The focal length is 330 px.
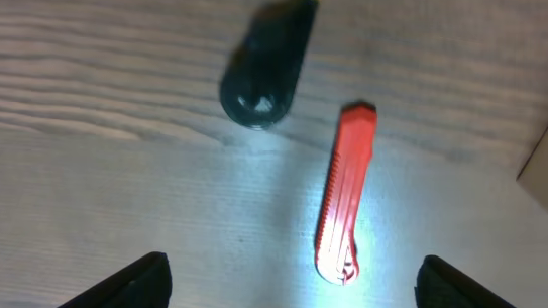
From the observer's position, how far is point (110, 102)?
0.236 meters

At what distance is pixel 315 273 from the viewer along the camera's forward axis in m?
0.285

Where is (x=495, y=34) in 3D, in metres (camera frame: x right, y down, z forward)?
(0.132, -0.071, 0.188)

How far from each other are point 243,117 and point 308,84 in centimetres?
4.7

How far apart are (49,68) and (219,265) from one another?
198mm

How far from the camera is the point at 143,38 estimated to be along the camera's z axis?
213mm

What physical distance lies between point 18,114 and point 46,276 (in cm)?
16.7

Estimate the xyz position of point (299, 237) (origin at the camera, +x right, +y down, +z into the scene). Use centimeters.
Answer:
(2.1, 6.9, 27.0)

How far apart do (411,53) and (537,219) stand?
0.168 m

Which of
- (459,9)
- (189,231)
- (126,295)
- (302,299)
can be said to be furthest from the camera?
(302,299)

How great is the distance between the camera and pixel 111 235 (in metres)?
0.291

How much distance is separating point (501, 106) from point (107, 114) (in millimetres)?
270

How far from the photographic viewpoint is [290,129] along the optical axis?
0.751 feet

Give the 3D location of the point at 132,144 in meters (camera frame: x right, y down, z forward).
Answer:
(-0.104, -0.007, 0.248)

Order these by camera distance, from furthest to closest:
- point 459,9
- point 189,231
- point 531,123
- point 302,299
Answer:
point 302,299 > point 189,231 > point 531,123 > point 459,9

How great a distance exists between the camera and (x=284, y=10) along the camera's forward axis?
0.193 metres

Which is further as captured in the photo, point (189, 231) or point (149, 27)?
point (189, 231)

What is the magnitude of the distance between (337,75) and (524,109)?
0.125 m

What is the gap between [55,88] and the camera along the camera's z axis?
0.235 meters

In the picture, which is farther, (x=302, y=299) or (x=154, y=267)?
(x=302, y=299)

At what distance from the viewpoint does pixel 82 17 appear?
0.695ft

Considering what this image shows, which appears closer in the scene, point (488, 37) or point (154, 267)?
point (154, 267)

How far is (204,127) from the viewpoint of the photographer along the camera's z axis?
0.236 m
